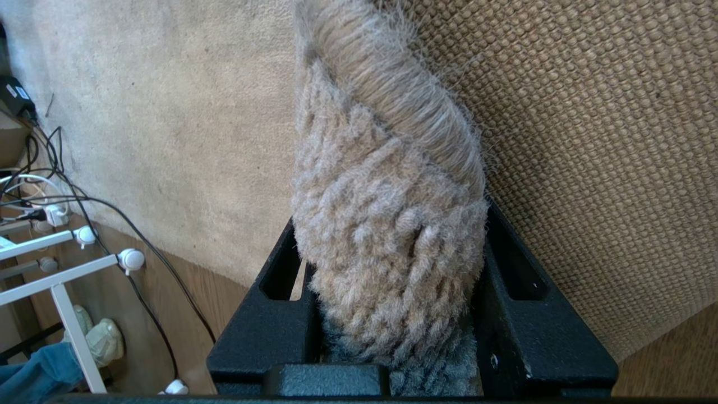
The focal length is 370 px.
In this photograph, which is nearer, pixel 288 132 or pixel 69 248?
pixel 288 132

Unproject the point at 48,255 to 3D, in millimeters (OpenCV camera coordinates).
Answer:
(-1078, 164, 1252)

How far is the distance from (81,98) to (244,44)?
544mm

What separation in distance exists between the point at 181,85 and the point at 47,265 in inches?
43.75

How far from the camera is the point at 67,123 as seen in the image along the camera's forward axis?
0.837 metres

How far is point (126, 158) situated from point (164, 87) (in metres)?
0.232

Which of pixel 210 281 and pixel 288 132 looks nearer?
pixel 288 132

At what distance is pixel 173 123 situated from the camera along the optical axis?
1.923 feet

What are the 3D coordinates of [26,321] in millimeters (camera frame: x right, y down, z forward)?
(-1431, 486, 1550)

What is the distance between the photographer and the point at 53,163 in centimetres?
94.5

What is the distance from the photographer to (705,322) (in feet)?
0.956

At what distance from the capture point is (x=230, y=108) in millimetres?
496

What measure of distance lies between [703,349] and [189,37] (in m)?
0.663

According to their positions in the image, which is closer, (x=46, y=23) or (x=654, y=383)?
(x=654, y=383)

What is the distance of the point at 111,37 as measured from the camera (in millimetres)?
617

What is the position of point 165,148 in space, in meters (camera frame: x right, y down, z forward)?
(-0.331, -0.103, 0.623)

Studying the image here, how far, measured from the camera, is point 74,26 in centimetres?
68.0

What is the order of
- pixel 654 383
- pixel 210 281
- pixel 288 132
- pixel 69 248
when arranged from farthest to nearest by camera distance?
pixel 69 248 → pixel 210 281 → pixel 288 132 → pixel 654 383

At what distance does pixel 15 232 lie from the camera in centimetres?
111.0

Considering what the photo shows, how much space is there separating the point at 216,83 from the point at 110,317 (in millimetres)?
903

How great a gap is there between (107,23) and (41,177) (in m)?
0.614

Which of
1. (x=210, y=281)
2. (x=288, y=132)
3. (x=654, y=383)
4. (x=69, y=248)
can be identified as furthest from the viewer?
(x=69, y=248)

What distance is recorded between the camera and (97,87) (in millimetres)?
702
